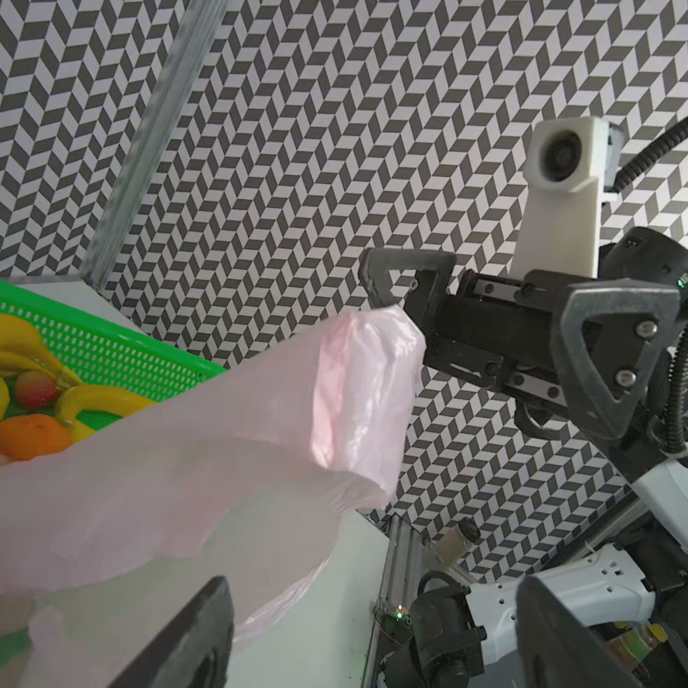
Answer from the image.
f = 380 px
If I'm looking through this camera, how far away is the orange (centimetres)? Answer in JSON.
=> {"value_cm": 37.2}
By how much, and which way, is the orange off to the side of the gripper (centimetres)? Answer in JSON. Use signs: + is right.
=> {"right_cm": -33.0}
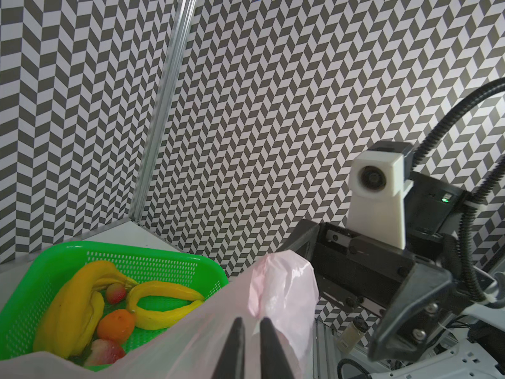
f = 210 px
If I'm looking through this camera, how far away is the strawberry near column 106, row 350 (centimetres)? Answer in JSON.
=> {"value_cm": 34.8}
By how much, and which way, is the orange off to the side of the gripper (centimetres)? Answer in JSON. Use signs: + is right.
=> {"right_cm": -24.3}
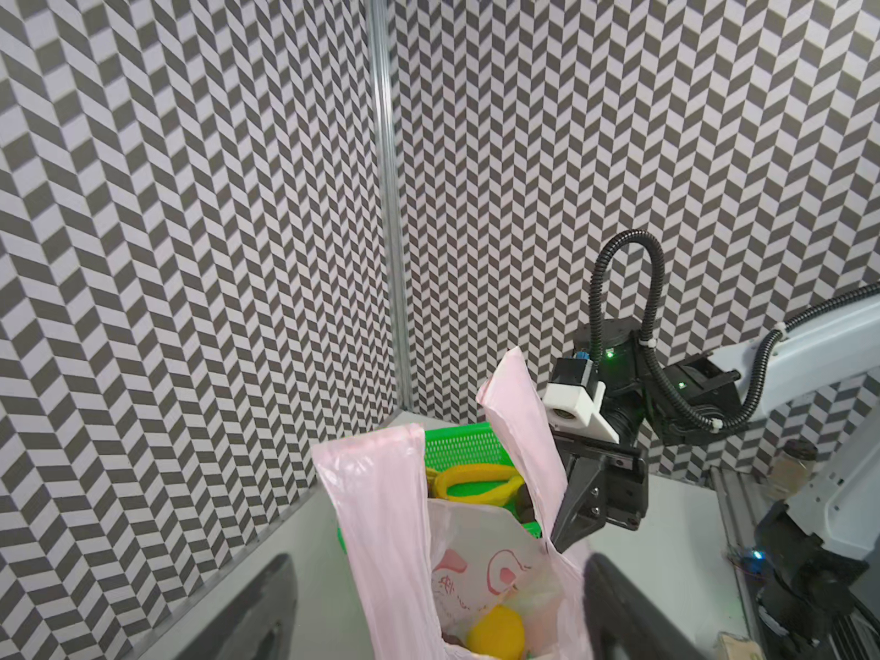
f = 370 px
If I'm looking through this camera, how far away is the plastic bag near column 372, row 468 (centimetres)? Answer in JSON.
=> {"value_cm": 17.3}
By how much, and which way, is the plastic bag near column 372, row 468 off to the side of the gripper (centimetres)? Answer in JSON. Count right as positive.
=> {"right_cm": -2.7}
